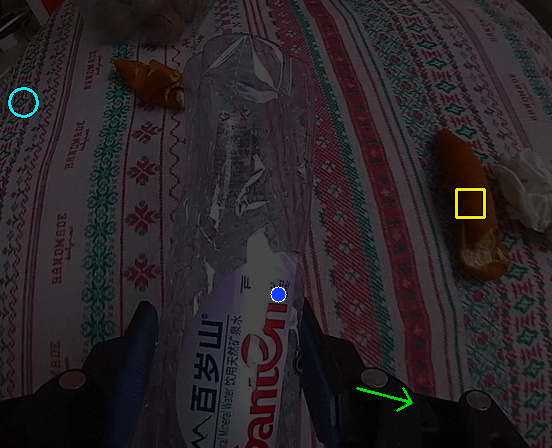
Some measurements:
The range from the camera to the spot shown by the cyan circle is 22.7 centimeters.
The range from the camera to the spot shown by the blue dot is 9.6 centimeters.
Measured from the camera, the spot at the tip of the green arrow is 7.0 centimeters away.
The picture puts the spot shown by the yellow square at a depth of 16.3 centimeters.
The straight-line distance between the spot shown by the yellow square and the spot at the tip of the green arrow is 12.5 centimeters.
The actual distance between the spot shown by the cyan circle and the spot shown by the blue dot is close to 26.6 centimeters.
